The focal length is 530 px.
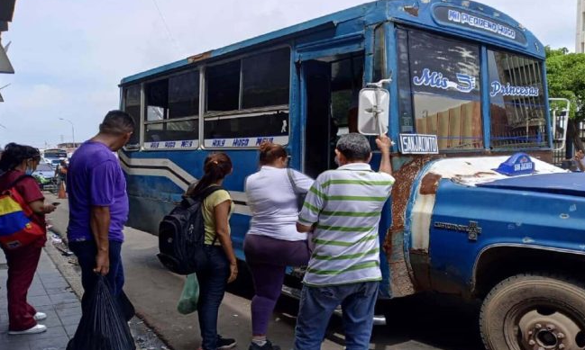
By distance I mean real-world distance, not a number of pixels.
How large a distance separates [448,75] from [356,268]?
7.57ft

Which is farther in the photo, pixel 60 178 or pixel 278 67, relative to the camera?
pixel 60 178

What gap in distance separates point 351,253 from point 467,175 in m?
1.59

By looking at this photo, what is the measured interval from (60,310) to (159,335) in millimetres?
1219

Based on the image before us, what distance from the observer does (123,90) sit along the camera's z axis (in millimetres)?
8624

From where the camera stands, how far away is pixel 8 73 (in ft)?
38.2

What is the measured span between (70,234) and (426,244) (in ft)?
8.28

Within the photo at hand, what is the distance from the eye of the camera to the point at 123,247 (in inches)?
396

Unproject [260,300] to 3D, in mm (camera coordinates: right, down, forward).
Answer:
(-247, 987, 4185)

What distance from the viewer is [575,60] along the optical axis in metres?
30.9

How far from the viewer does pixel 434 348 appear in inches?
181

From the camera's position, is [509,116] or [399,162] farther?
[509,116]

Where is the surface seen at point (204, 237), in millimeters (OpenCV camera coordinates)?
(-643, 460, 3904)

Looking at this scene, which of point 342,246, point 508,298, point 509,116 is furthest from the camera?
point 509,116

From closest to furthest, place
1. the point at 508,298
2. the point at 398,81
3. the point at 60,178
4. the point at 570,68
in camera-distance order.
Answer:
the point at 508,298 → the point at 398,81 → the point at 60,178 → the point at 570,68

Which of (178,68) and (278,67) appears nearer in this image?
(278,67)

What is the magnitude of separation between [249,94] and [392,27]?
1976 mm

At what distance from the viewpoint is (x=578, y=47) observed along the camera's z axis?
258ft

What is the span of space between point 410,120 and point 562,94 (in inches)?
1163

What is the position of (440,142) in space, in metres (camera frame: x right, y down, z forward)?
(1.26, -0.28, 4.53)

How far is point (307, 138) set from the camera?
17.4 feet

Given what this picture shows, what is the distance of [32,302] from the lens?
5795mm

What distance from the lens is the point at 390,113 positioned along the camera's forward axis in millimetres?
4265
